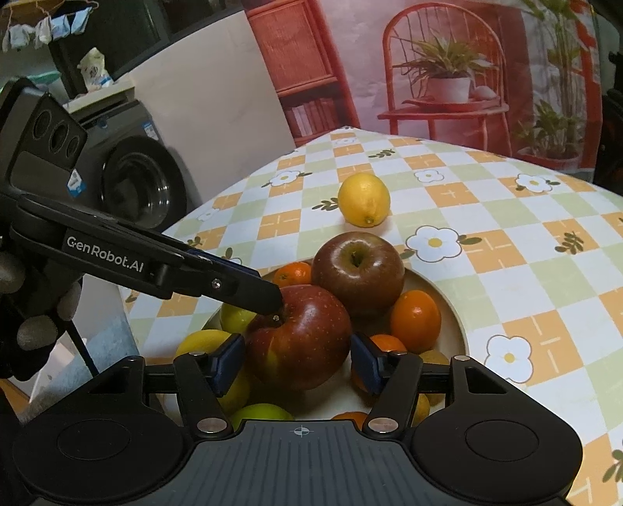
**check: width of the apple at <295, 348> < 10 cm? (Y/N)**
Y

